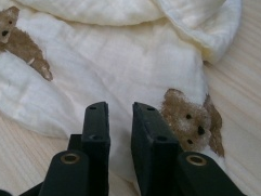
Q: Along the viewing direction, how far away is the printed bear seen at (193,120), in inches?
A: About 4.9 in
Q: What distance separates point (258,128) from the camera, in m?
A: About 0.146 m
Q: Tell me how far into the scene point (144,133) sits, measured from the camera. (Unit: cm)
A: About 8.3 cm
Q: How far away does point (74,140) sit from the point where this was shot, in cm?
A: About 8.4 cm
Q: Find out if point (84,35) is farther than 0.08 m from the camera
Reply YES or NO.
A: YES
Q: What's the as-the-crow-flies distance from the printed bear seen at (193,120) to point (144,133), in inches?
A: About 1.9 in
